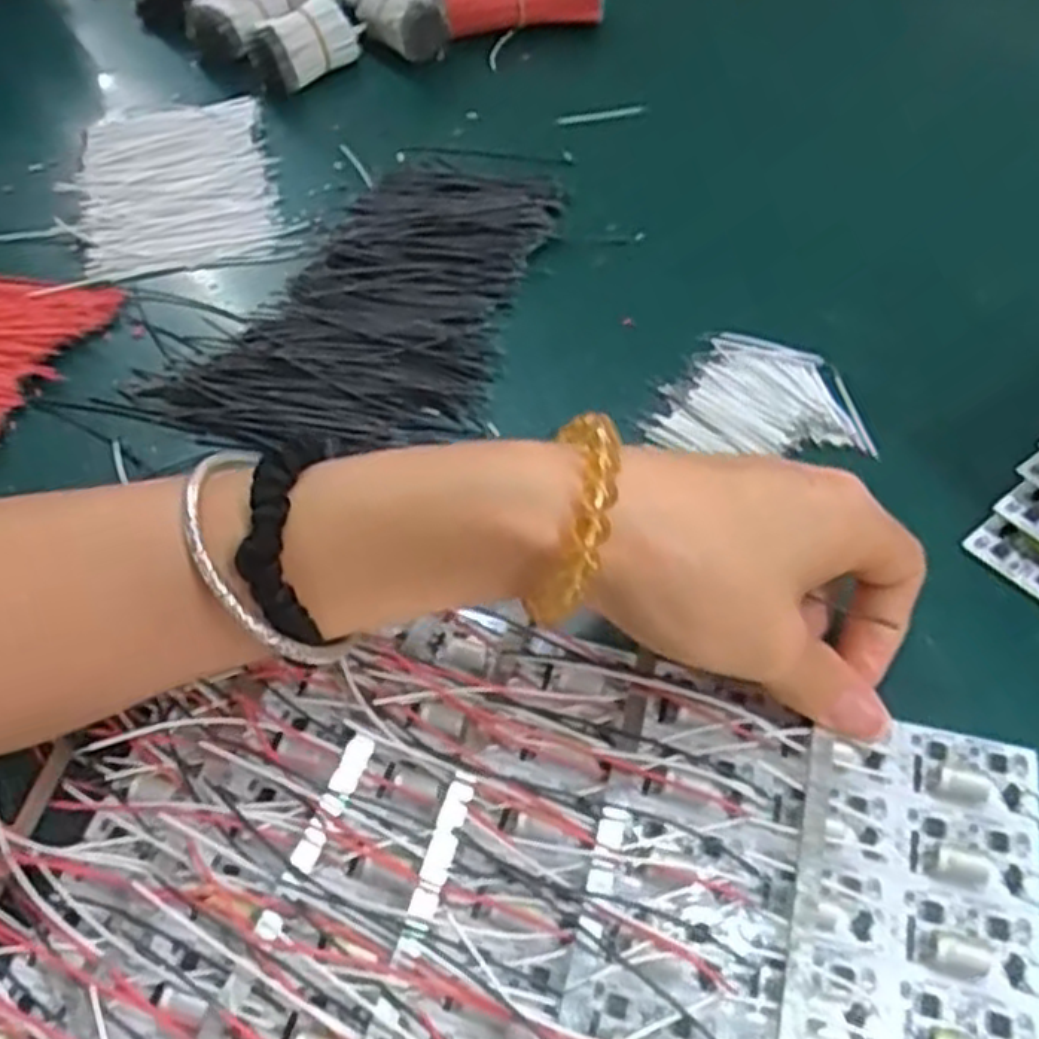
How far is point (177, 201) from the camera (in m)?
0.472
